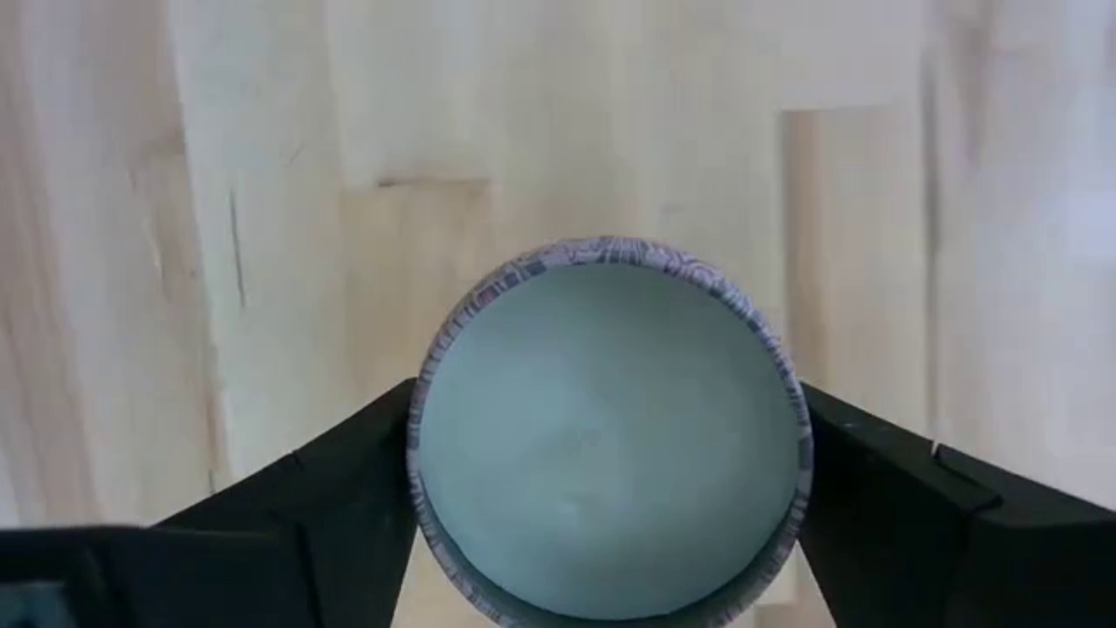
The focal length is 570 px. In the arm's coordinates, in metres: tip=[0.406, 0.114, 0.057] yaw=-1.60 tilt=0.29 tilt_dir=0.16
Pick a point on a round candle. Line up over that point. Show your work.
Round candle: pixel (607, 428)
Going straight down, the gripper lands at: (610, 410)
Offset right in the image ≈ -0.001 m
Offset up in the image ≈ 0.003 m
Image right, in the arm's axes = (cos(yaw), sin(yaw)) = (cos(-1.60), sin(-1.60)) = (-0.029, -1.000)
Image up, in the arm's axes = (-sin(yaw), cos(yaw)) = (1.000, -0.029)
Move = offset right × image right + offset up × image up = -0.001 × (-0.029, -1.000) + 0.003 × (1.000, -0.029) = (0.003, 0.001) m
Target = tip + move = (0.406, 0.114) + (0.003, 0.001) = (0.409, 0.115) m
Distance to move = √(0.003² + 0.001²) = 0.003 m
Lined up to begin with (within 0.02 m)? 0.003 < 0.02, so yes
